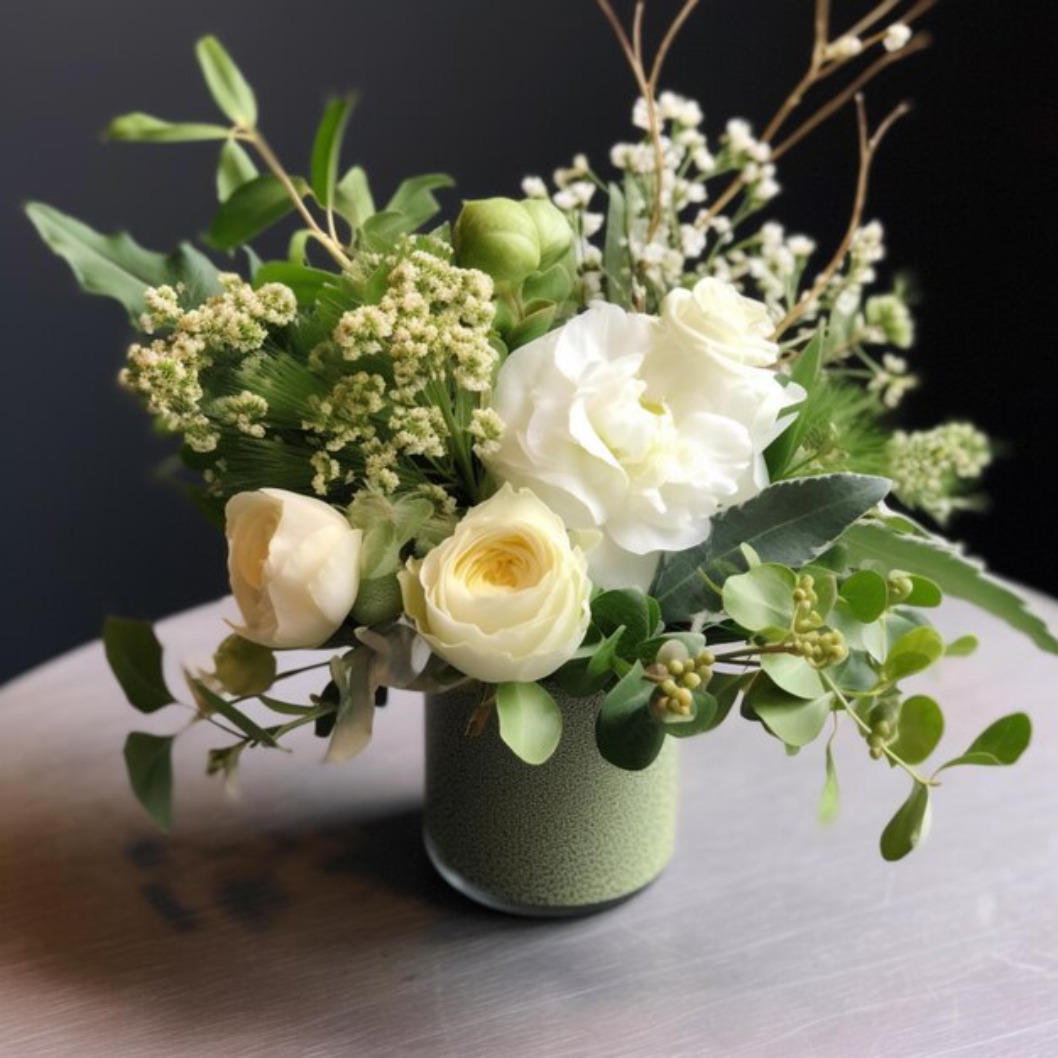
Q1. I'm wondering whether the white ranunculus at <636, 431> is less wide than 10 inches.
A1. Yes.

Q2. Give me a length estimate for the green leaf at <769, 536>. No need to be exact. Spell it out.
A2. Four inches.

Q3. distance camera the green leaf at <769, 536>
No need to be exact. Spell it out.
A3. Thirty-one inches.

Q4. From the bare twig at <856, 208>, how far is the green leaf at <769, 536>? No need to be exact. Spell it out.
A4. Seven inches.

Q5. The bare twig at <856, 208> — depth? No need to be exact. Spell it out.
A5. Thirty-six inches.

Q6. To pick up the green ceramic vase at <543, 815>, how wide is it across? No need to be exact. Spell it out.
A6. Four inches.

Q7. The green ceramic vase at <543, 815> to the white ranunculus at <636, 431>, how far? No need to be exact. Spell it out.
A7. Seven inches.

